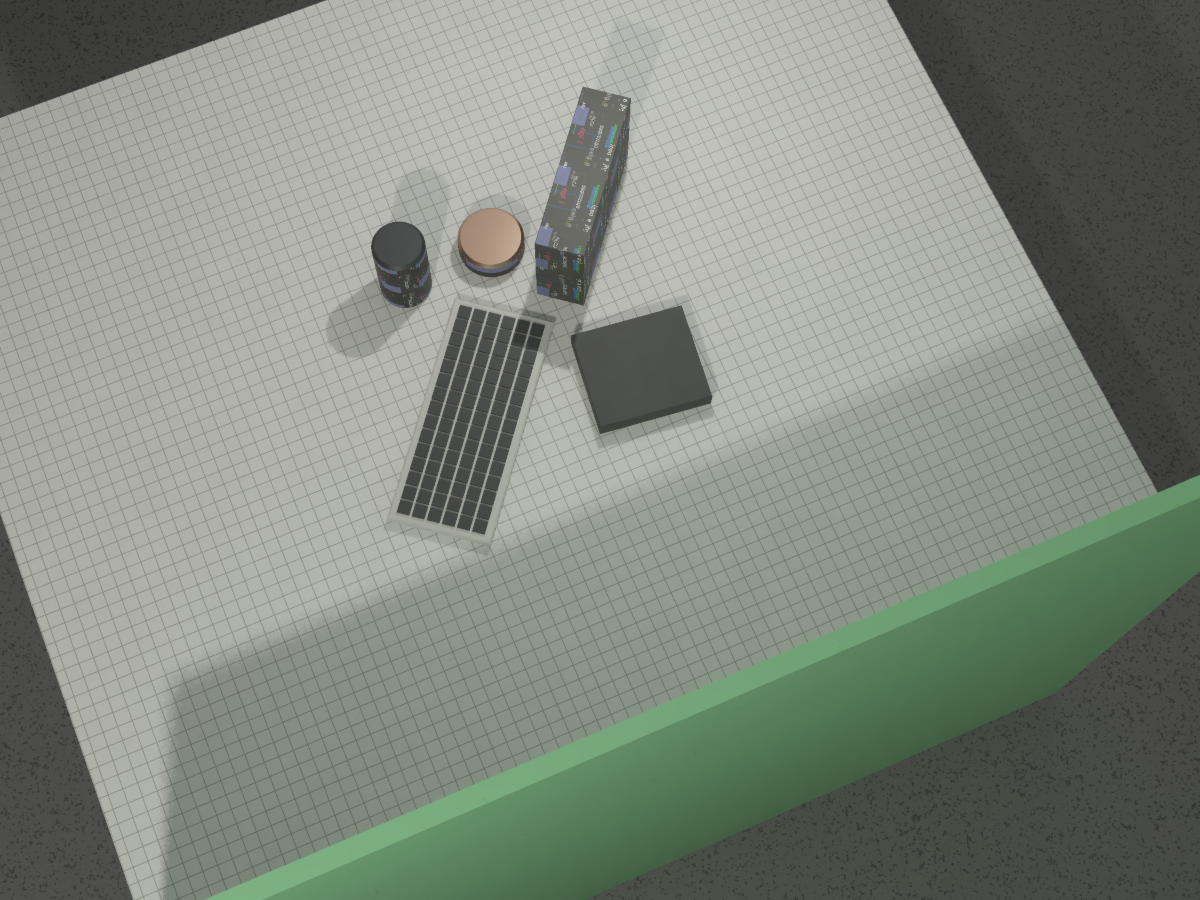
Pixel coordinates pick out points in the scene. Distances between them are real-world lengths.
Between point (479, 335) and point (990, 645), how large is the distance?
73.3 cm

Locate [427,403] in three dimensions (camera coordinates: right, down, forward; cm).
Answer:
(-21.4, -5.8, 234.4)

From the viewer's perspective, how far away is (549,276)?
234.5 cm

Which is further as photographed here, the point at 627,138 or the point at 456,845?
the point at 627,138

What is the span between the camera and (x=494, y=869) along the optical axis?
213.2cm

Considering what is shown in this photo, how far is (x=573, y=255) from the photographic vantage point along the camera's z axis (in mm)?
2267

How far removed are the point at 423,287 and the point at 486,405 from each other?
0.170 m

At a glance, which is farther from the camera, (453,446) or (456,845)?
(453,446)

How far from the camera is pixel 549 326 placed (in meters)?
2.379

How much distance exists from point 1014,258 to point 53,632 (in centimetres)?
128.5

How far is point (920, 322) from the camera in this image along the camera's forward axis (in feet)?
7.880

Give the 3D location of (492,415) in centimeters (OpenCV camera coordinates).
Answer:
(-13.3, -4.3, 234.0)

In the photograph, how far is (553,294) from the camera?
2.395 metres

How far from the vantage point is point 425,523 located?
2294 millimetres

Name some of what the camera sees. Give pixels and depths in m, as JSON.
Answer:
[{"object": "box", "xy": [582, 196], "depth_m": 2.286}]

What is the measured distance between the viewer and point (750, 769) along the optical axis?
2274mm

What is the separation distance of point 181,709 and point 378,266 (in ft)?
1.899

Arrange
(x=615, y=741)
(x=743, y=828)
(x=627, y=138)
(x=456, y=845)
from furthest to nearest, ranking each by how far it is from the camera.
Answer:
(x=743, y=828) > (x=627, y=138) > (x=456, y=845) > (x=615, y=741)
